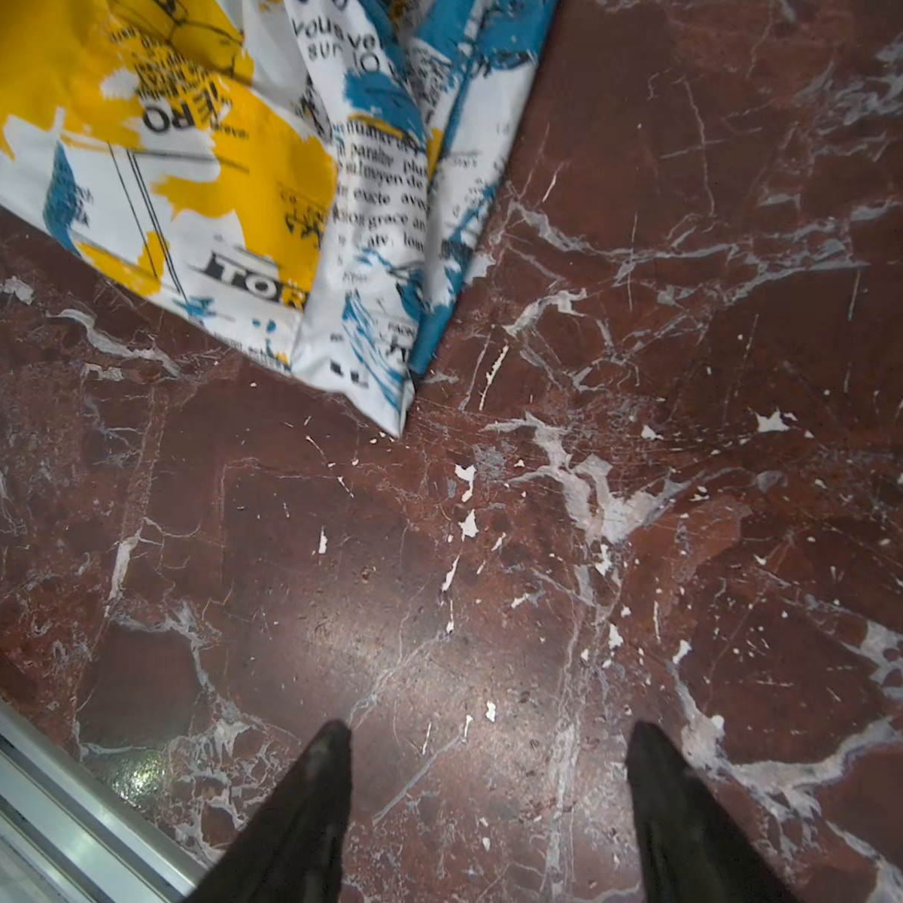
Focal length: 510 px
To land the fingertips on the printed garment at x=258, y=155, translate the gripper 9.8 centimeters to the left, 9.7 centimeters up and 19.9 centimeters forward.
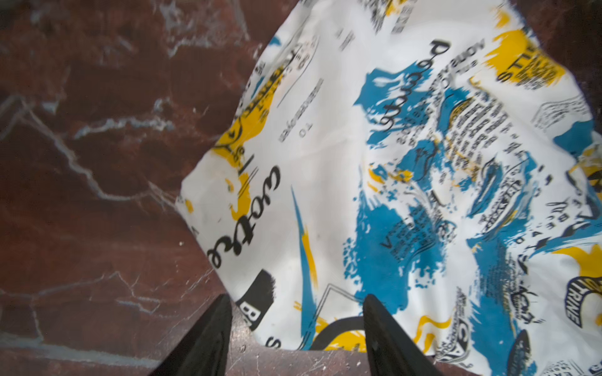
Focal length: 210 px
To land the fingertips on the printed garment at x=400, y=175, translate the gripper 7.6 centimeters to the right, 2.5 centimeters up and 8.1 centimeters forward.
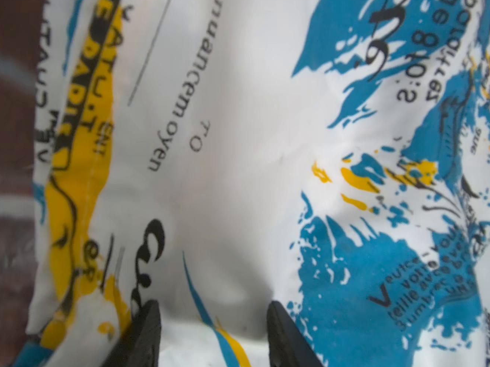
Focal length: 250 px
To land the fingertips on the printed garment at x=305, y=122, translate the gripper 3.6 centimeters to the right, 6.1 centimeters up and 3.3 centimeters forward.
